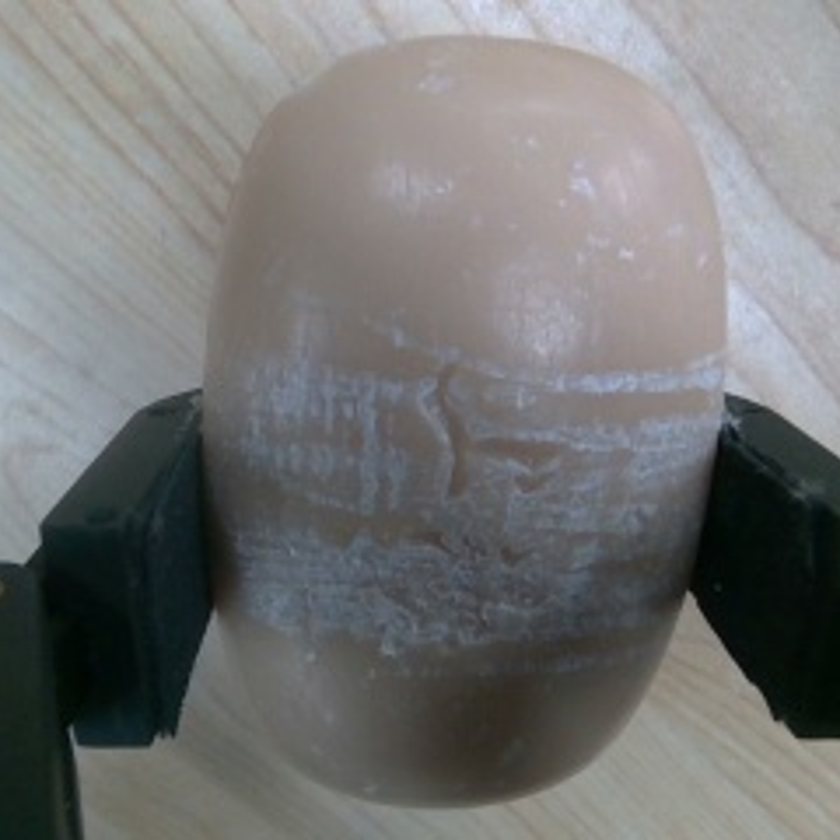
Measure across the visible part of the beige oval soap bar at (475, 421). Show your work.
Physical size: about 5.2 cm
Edges: (204, 421), (719, 421)
Size in pixels = 719 - 204 = 515 px
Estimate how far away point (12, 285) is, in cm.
11.3
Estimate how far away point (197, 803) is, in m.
0.14
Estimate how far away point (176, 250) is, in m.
0.11
